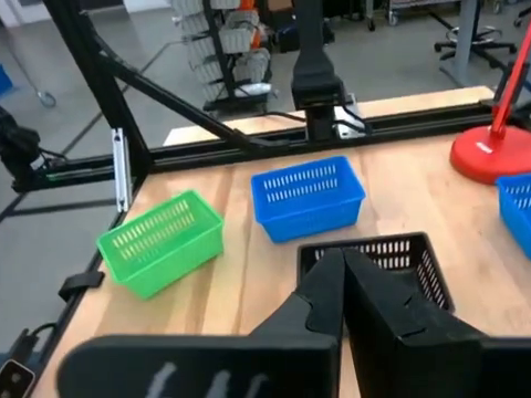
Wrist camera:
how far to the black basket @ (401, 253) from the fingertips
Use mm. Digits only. 347
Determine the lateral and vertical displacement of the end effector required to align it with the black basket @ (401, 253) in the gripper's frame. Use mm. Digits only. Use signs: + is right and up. (104, -158)
